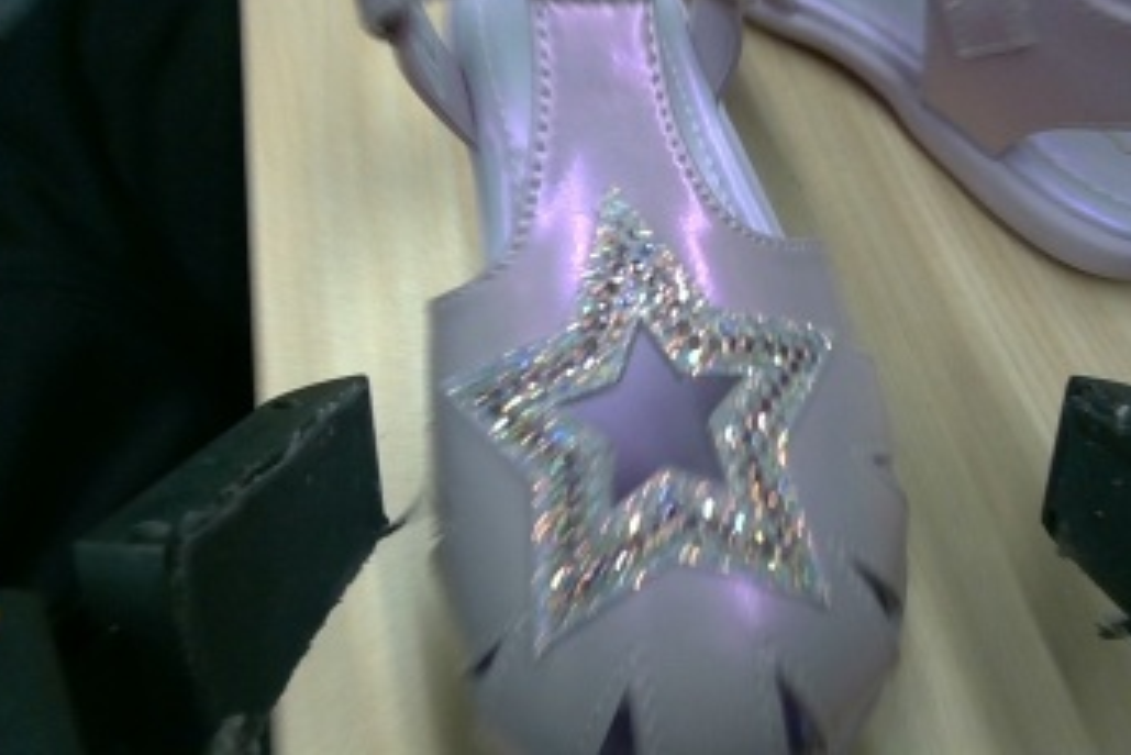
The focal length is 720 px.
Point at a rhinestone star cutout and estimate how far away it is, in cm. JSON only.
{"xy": [690, 522], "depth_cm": 8.1}
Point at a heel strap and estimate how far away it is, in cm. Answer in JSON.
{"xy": [1053, 54], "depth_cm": 11.2}
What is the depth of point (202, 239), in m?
0.214
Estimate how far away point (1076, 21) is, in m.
0.107
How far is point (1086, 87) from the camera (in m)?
0.114
